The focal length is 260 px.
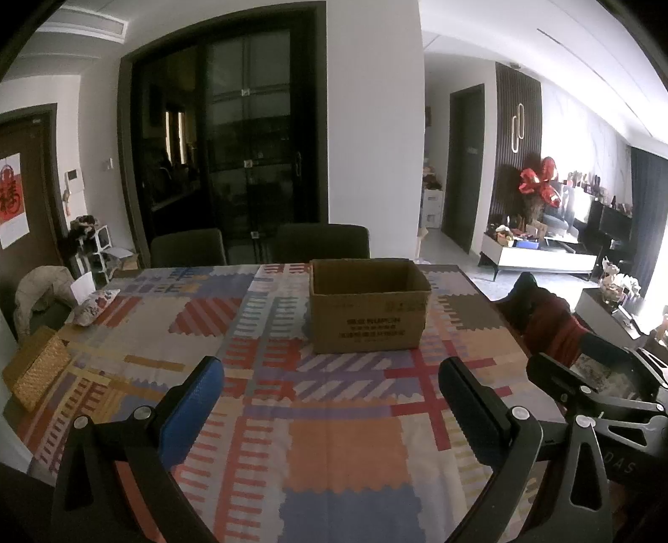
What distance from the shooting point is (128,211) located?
150.3cm

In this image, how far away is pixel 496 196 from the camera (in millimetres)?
2254

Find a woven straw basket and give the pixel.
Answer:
[37, 370]

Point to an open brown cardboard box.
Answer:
(368,310)

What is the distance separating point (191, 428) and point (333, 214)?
1.59 m

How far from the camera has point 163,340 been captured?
1.756 ft

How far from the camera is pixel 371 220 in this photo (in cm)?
163.4

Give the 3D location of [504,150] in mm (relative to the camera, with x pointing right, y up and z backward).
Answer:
(1733, 1258, -2018)

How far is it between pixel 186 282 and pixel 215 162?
43.15 inches

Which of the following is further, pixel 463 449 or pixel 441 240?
pixel 441 240

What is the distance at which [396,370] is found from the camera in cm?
47.8

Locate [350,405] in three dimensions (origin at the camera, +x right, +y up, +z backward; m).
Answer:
(0.028, -0.232, -0.407)

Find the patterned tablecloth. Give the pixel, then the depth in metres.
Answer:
(292, 420), 0.378 metres

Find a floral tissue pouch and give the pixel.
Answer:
(96, 304)

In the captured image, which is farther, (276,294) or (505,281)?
(505,281)

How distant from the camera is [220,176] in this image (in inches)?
61.84

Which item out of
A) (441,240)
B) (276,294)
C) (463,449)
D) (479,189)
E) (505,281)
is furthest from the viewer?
(441,240)

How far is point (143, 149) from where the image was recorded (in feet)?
4.84

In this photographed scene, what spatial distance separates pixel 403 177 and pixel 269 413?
1.50 meters

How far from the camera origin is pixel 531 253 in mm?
2109

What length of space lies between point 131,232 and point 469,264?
10.799ft
